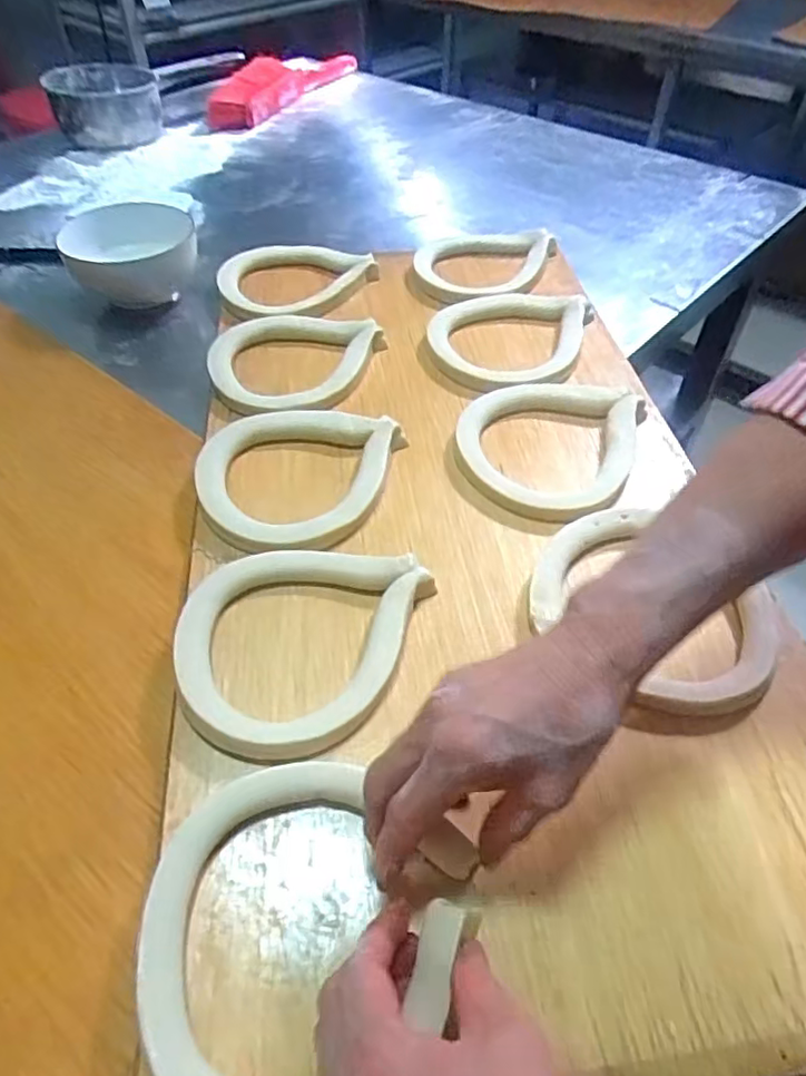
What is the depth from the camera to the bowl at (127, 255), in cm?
73.7
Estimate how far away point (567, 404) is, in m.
0.549
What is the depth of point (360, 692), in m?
0.410
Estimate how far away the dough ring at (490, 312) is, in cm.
66.1
